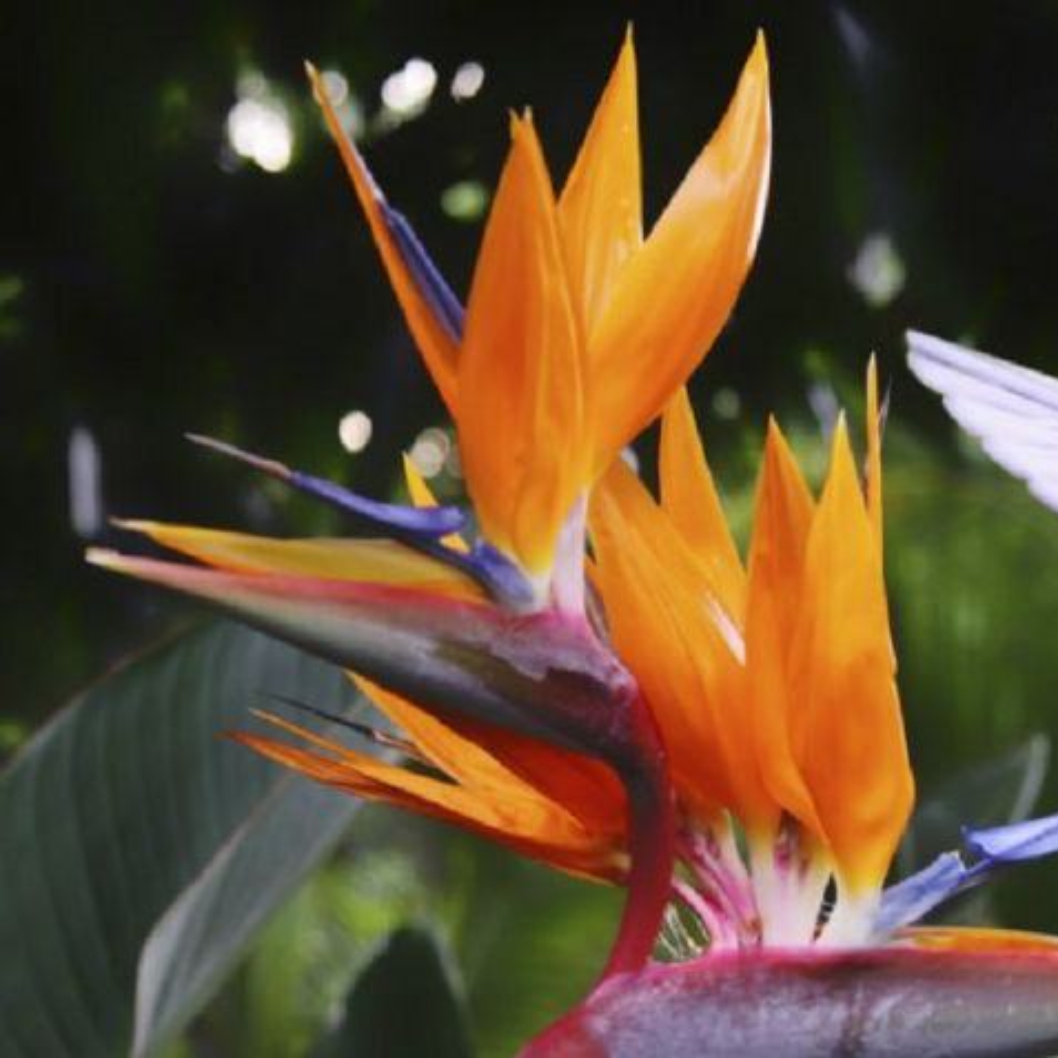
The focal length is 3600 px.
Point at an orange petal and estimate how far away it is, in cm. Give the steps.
Location: (848, 686)
Edges: (839, 420), (861, 886)
Size in the image = sqrt((861 - 839)^2 + (886 - 420)^2) = 467 px
True size: about 9.7 cm
Distance from the camera = focal length * true size / size in the image = 3600 * 9.7 / 467 = 74.8 cm
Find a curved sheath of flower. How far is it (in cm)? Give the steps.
Location: (424, 646)
Edges: (87, 553), (628, 704)
Size in the image = sqrt((628 - 87)^2 + (704 - 553)^2) = 562 px
True size: about 11.1 cm
Distance from the camera = focal length * true size / size in the image = 3600 * 11.1 / 562 = 71.1 cm
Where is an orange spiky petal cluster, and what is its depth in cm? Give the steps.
Location: (580, 302)
Edges: (473, 502), (761, 41)
Size in the image = sqrt((761 - 473)^2 + (502 - 41)^2) = 544 px
True size: about 11.2 cm
Distance from the camera = focal length * true size / size in the image = 3600 * 11.2 / 544 = 74.1 cm
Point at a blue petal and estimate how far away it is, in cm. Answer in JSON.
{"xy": [1045, 832], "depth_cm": 74.0}
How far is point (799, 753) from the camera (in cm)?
75.4
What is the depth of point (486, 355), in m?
0.724
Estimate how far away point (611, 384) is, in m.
0.745
